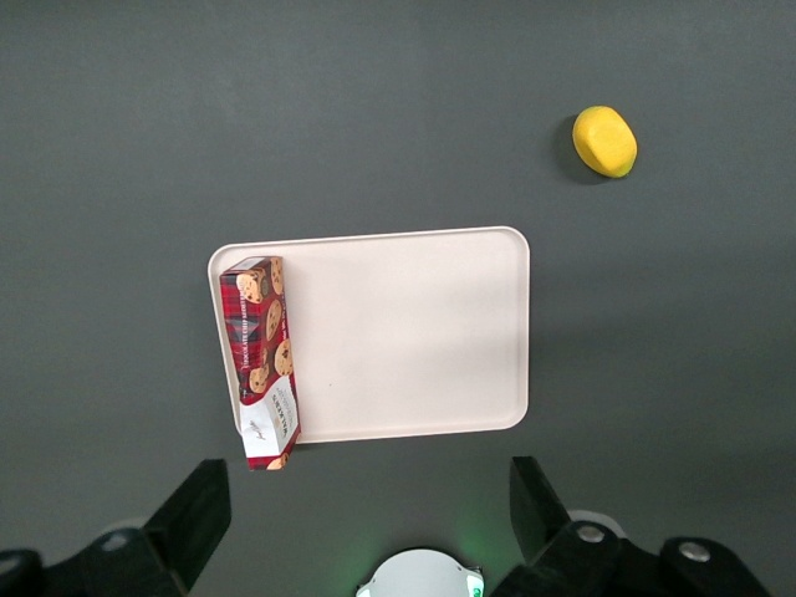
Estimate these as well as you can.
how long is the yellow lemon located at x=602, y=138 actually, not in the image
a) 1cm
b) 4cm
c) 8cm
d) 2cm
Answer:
c) 8cm
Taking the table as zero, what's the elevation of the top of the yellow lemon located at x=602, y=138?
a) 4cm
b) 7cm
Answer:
a) 4cm
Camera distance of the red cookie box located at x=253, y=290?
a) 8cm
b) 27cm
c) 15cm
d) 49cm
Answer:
d) 49cm
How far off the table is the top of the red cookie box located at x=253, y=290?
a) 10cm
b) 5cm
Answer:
a) 10cm
